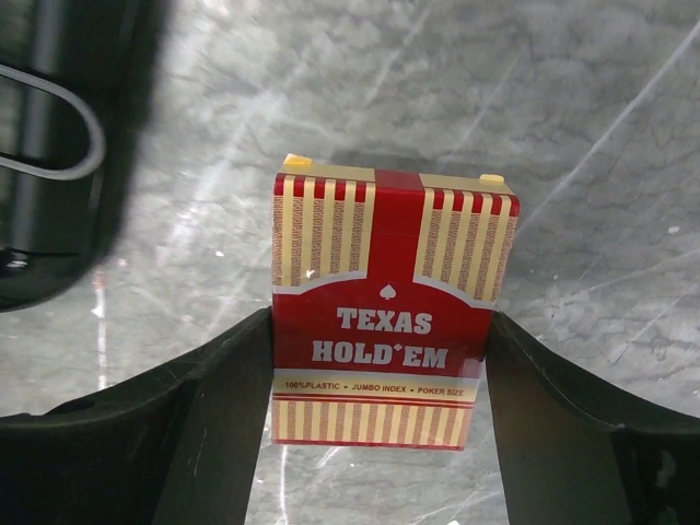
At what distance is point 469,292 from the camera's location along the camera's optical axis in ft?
0.432

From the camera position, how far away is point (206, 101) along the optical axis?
0.161 m

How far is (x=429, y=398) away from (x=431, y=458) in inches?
3.63

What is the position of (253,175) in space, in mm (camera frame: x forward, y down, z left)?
(170, -30, 33)

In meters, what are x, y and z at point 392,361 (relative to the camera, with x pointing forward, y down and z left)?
(0.142, 0.030, -0.013)

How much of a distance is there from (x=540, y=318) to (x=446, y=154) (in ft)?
0.263

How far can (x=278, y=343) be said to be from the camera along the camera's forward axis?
14.1 centimetres

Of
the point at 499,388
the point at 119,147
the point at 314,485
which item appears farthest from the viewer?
the point at 314,485

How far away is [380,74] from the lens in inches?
6.07

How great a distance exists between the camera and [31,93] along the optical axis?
0.140 metres

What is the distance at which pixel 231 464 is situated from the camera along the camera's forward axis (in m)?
0.108

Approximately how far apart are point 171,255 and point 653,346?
202 mm

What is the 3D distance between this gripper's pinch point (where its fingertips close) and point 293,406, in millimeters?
38

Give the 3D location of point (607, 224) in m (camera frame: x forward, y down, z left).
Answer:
(0.172, -0.014, -0.098)

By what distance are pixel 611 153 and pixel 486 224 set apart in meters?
0.074

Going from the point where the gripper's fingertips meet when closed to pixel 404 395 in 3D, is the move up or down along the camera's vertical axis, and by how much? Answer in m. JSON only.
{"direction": "down", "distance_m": 0.024}

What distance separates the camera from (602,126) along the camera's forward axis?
0.514ft

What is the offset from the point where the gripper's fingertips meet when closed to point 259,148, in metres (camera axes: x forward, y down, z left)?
(0.017, -0.057, 0.040)

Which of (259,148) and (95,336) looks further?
(95,336)

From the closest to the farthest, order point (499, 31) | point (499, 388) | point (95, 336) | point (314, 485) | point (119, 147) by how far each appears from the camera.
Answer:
point (499, 388) → point (499, 31) → point (119, 147) → point (95, 336) → point (314, 485)

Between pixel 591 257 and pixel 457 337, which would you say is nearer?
pixel 457 337

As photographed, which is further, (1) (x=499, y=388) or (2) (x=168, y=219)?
(2) (x=168, y=219)

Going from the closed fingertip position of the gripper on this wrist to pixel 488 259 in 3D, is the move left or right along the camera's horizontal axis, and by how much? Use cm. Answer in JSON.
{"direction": "right", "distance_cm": 2.8}

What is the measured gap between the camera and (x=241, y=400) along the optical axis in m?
0.114

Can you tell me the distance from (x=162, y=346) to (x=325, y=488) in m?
0.104

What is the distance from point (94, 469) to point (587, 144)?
16.6cm

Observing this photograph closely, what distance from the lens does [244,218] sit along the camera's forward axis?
0.581 ft
